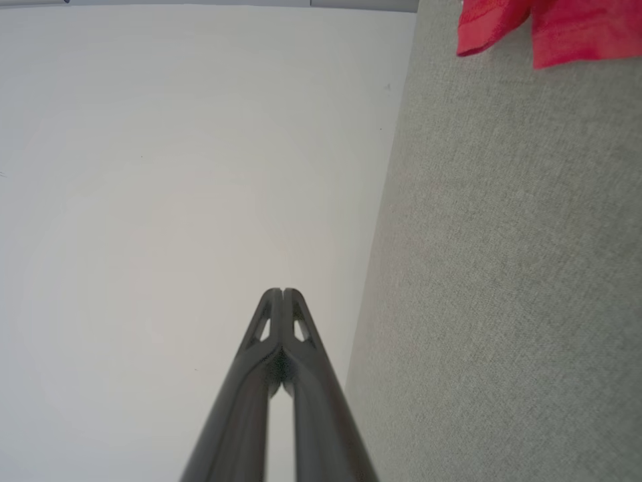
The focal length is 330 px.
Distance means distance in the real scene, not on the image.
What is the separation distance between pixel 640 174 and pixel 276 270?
59.3 cm

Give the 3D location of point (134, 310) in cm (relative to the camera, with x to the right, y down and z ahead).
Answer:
(-39.2, 14.7, 64.9)

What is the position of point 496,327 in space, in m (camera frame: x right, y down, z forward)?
(0.094, 0.047, 0.190)

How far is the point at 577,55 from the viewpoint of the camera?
14.4cm

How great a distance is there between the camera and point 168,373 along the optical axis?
0.730m

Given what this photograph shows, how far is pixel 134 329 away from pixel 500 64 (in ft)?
2.456

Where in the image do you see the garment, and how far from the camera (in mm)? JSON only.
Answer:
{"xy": [574, 27], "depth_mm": 145}

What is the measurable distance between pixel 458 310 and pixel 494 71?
0.142 meters

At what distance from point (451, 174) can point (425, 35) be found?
0.141 m

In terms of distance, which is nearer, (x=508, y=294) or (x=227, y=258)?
(x=508, y=294)

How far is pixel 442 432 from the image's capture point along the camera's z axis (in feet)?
0.787

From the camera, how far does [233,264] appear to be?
0.649m

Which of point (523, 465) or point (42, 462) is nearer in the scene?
point (523, 465)

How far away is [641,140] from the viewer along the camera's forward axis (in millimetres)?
122

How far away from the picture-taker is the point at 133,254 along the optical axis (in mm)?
600

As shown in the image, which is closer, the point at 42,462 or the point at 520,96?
the point at 520,96

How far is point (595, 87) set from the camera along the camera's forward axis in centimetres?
13.7

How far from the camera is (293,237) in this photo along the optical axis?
0.652 meters
